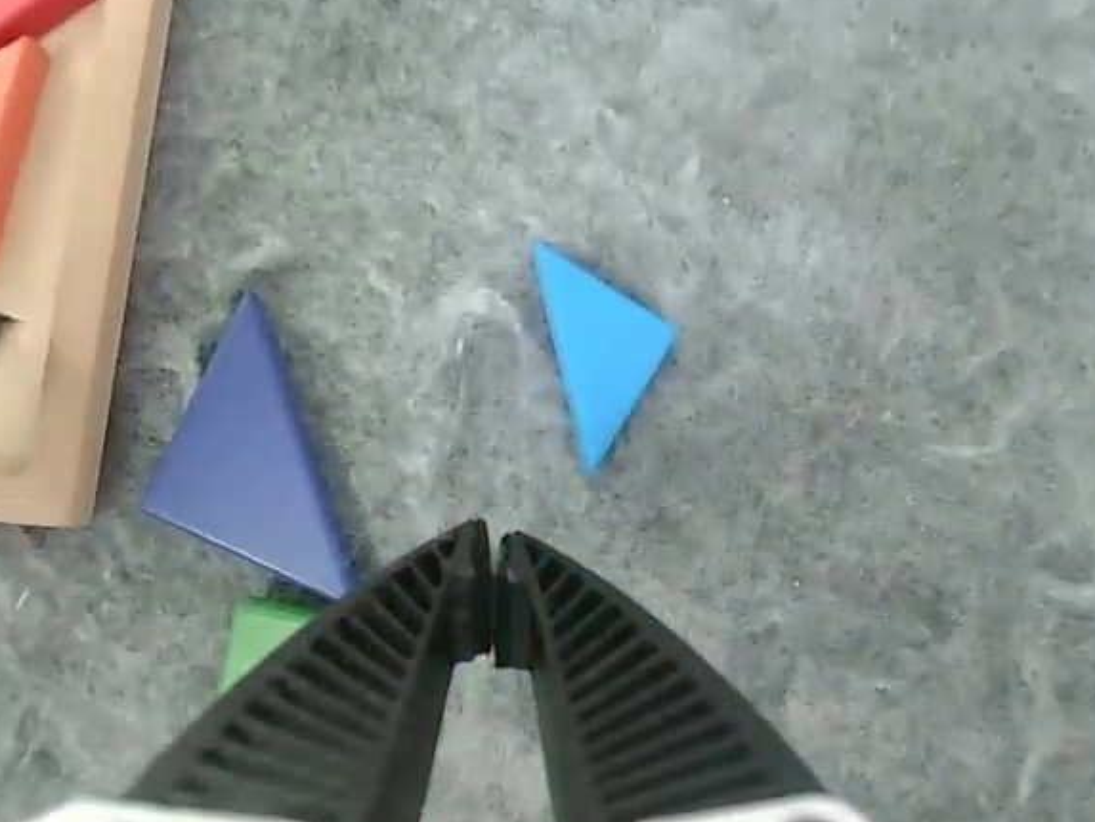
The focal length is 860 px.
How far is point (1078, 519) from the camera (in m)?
0.183
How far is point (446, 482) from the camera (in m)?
0.179
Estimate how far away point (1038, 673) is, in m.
0.181
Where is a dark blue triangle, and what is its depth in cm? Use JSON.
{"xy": [239, 480], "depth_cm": 16.9}
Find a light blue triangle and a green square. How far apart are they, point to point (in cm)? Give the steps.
Light blue triangle: at (612, 343), depth ≈ 17.5 cm
Green square: at (264, 624), depth ≈ 16.7 cm
Offset across the image ≈ 8.7 cm
Depth offset = 17.5 - 16.7 = 0.8 cm
Distance = √(offset across the image² + depth offset²) = √(8.7² + 0.8²) = 8.7 cm
